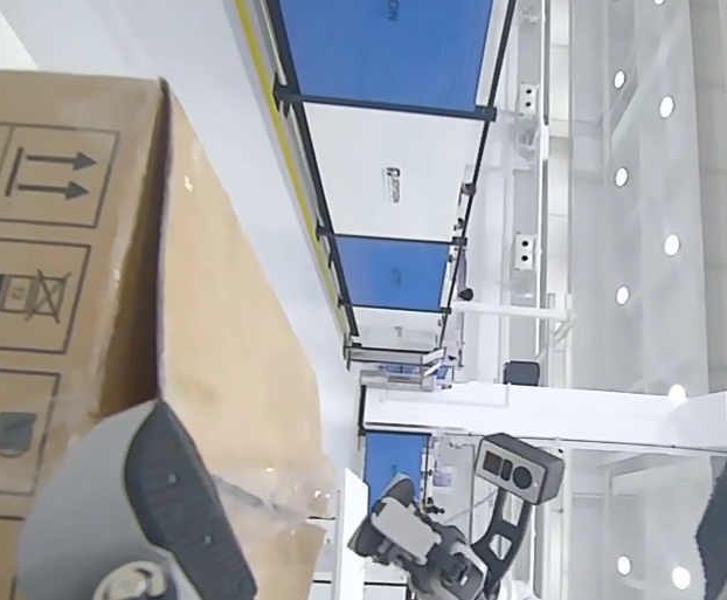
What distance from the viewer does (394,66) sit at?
2876 mm

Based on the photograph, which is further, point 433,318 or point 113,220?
point 433,318

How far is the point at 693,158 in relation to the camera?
598.0cm

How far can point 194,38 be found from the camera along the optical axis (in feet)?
7.15

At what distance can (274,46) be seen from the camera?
2962mm

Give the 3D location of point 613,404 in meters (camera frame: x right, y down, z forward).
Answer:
(2.558, 1.026, 5.402)

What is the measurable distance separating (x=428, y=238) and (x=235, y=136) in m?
1.84

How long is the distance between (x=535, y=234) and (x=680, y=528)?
13.138 feet

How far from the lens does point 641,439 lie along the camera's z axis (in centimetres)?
527.4

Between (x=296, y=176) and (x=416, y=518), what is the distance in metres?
3.35

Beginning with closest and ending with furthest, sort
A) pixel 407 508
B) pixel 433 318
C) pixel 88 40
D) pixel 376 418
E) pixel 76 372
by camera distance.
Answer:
pixel 76 372 < pixel 407 508 < pixel 88 40 < pixel 433 318 < pixel 376 418

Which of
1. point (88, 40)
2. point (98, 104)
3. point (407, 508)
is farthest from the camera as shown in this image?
point (88, 40)

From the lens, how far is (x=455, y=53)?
2755 mm

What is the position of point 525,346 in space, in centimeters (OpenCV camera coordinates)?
(206.2, 56.6, 701.9)

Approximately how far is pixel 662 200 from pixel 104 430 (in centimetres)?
733.4

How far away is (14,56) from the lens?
1.237ft

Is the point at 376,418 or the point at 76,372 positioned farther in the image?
the point at 376,418

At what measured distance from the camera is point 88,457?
0.10 metres

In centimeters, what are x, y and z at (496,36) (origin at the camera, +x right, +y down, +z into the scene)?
(58.7, -114.8, 265.0)

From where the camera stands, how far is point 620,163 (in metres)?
7.18

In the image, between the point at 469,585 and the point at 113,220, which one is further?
the point at 469,585

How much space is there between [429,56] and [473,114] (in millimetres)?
409

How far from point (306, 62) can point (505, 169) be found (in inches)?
186.26
